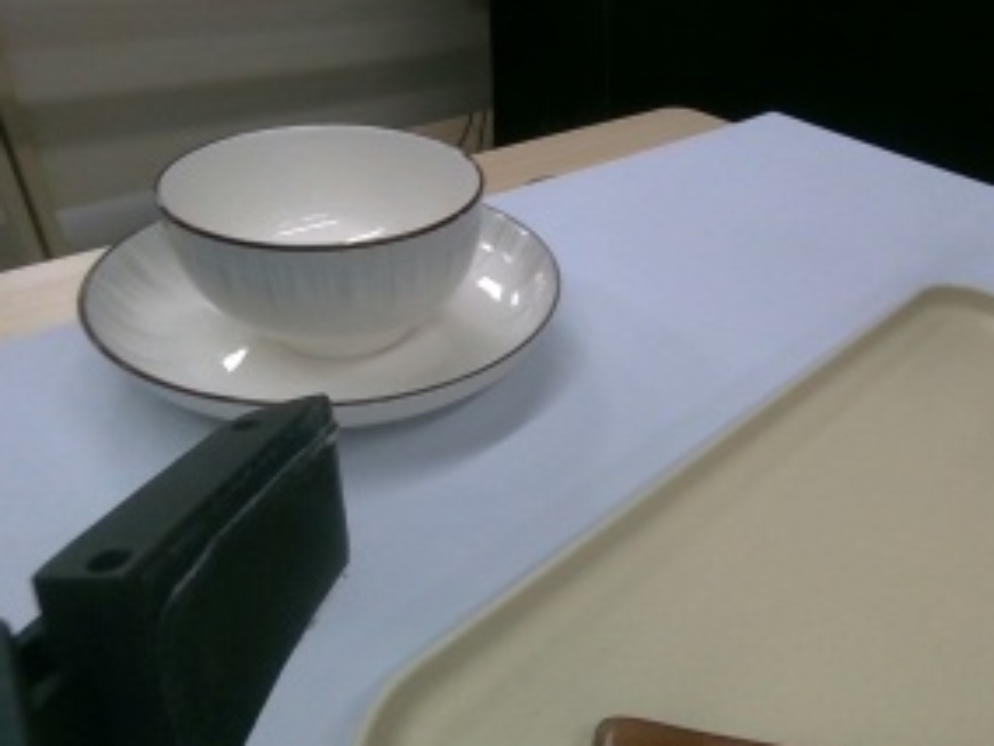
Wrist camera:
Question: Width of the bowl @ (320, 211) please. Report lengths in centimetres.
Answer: 10.2

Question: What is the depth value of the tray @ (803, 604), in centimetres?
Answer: 23.5

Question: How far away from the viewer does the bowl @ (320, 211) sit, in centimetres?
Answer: 32.5

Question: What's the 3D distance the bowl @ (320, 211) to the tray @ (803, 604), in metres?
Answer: 0.249

